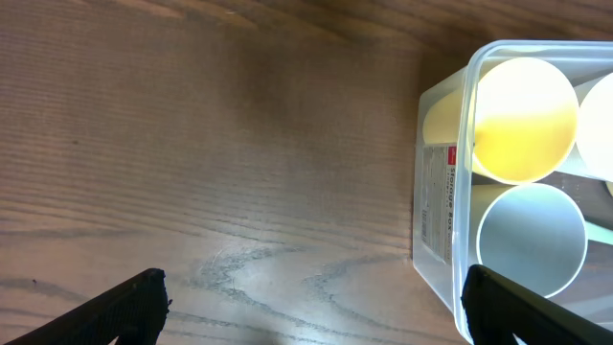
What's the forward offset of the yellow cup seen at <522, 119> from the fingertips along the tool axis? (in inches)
About 5.9 in.
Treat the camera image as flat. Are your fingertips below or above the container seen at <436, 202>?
Below.
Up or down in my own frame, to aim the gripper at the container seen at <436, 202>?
Down.
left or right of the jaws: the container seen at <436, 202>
Right.
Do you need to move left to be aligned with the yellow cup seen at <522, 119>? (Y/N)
N.
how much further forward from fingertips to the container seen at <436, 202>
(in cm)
About 12.3 cm.
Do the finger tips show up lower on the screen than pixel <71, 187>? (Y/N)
Y.
